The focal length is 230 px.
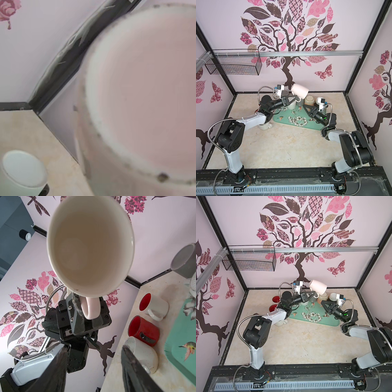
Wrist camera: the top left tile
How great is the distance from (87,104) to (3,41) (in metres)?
0.550

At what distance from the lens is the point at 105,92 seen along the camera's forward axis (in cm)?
7.3

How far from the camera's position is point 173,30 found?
2.94 inches

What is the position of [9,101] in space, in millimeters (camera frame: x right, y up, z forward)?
(-218, -14, 743)

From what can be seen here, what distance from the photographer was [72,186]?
0.598 m

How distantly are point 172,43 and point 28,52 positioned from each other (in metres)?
0.609

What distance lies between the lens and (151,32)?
7.6cm

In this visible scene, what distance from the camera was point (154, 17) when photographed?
0.076 meters

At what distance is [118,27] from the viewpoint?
0.255ft

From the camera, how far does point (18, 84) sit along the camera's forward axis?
71.5 centimetres

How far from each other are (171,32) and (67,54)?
694mm

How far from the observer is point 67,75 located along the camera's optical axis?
29.91 inches

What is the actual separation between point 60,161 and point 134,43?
60.1 centimetres

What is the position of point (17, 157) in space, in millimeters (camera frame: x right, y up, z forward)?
(-110, -84, 394)

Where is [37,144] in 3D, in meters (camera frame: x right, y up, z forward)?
(-0.135, -0.108, 0.634)

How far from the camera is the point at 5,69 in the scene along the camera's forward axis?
0.642 meters
